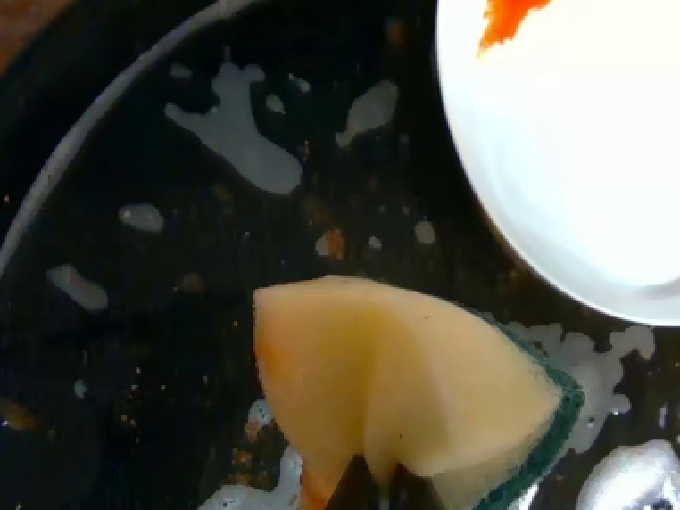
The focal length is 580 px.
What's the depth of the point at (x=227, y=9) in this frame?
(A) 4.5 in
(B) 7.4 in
(B)
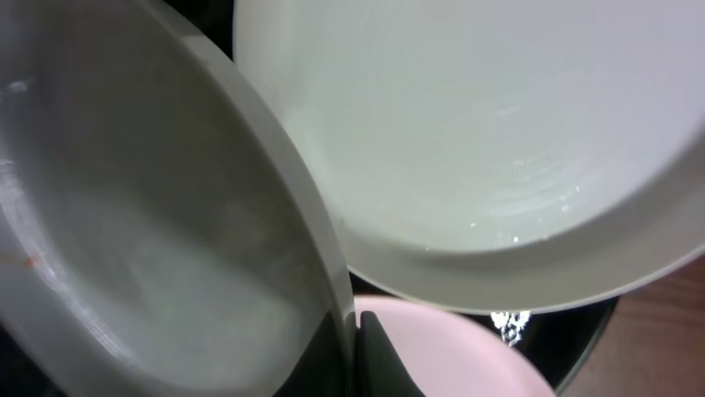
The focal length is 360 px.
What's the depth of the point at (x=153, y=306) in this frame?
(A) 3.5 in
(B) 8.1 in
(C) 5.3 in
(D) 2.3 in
(C)
